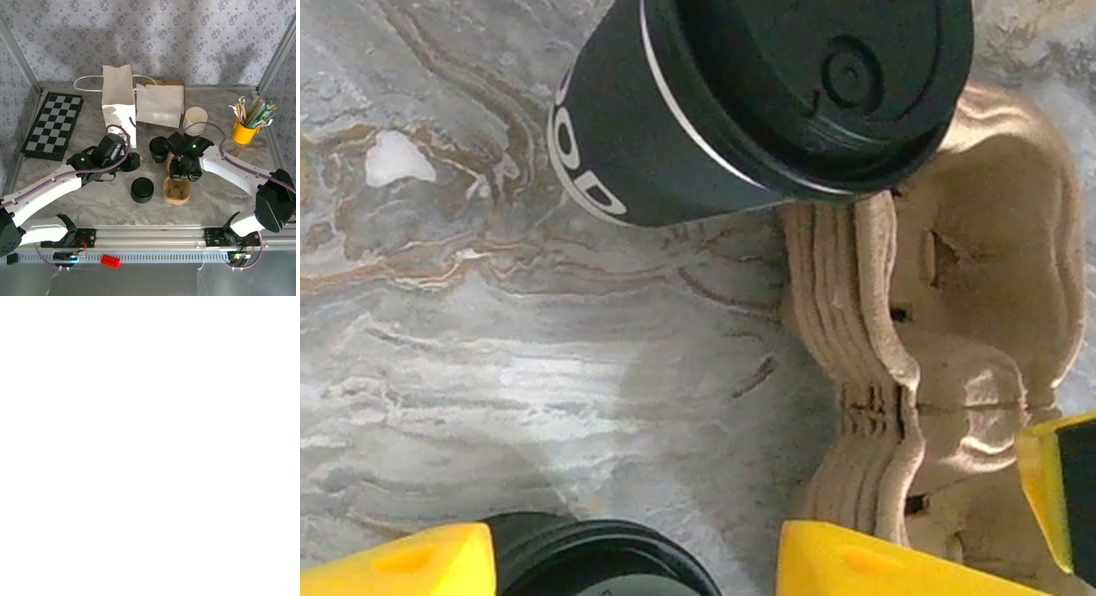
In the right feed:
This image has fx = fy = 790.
Approach-axis distance from fingertips to the coffee cup at (785, 33), please. Give it in m. Roughly is fine.
Answer: 0.10 m
You're trying to reach the coffee cup at (785, 33). Move left or right?
Answer: Right
Given the wrist camera frame, should the end effector be moved up or down to point directly at the coffee cup at (785, 33)?
Answer: Up
